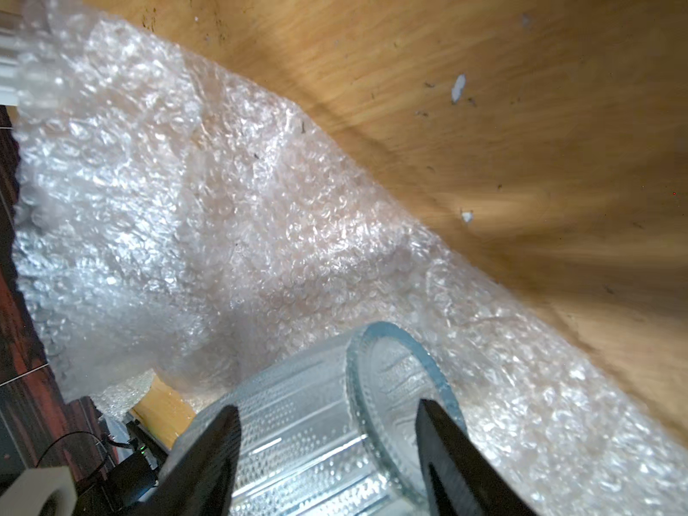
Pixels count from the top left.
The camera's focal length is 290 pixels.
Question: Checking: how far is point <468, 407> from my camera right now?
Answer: 145 mm

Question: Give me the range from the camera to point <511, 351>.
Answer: 128 mm

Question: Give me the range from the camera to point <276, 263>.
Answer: 170 mm

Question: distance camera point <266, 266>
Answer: 172 mm

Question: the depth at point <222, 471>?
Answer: 82 mm

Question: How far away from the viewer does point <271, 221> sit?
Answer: 164 mm

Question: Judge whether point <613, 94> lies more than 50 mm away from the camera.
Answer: yes

